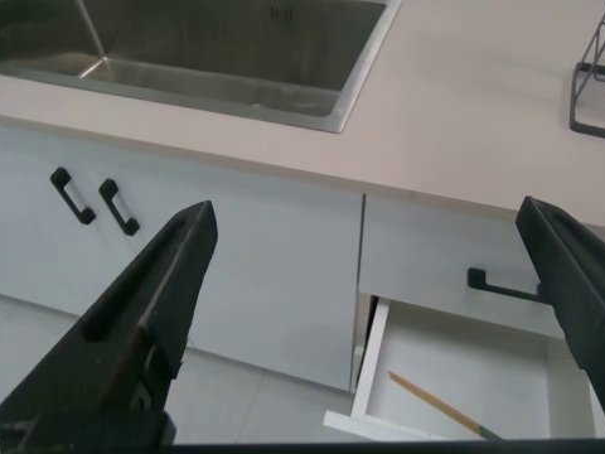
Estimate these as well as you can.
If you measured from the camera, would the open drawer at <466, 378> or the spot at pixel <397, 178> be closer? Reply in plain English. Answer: Of the open drawer at <466, 378> and the spot at pixel <397, 178>, the one in front from the camera's view is the spot at pixel <397, 178>.
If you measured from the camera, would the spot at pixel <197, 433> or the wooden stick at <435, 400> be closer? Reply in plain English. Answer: Of the spot at pixel <197, 433> and the wooden stick at <435, 400>, the one in front from the camera's view is the wooden stick at <435, 400>.
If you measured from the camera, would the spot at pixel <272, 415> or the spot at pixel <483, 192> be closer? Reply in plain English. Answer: Of the spot at pixel <272, 415> and the spot at pixel <483, 192>, the one in front from the camera's view is the spot at pixel <483, 192>.
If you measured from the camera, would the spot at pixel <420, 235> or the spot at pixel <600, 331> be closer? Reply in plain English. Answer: Of the spot at pixel <420, 235> and the spot at pixel <600, 331>, the one in front from the camera's view is the spot at pixel <600, 331>.
